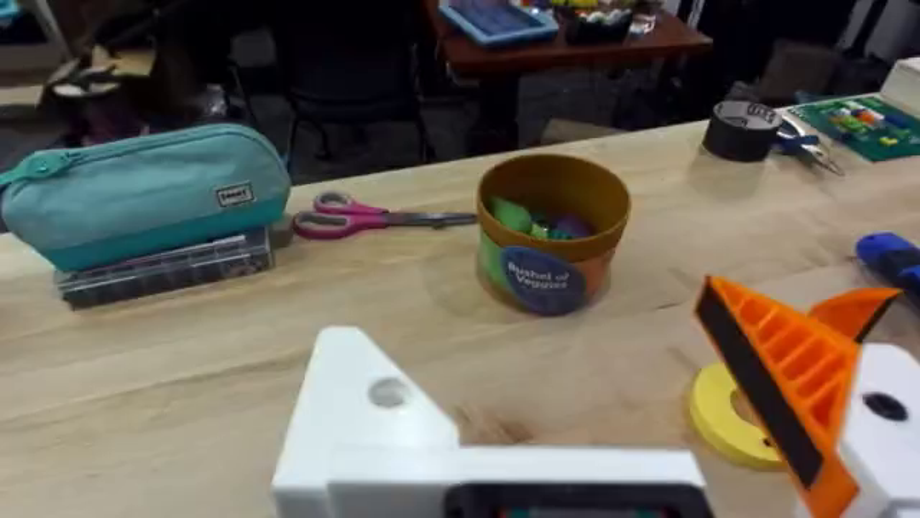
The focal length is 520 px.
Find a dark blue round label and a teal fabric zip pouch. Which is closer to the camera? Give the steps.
Dark blue round label: pixel (542, 276), depth ≈ 45.5 cm
Teal fabric zip pouch: pixel (141, 190), depth ≈ 51.5 cm
Compare the depths: 45.5 < 51.5
Closer to the camera: dark blue round label
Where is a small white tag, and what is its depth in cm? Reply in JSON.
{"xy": [235, 194], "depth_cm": 54.6}
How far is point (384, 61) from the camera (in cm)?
192.3
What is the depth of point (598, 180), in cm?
51.4
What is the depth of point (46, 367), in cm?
46.7
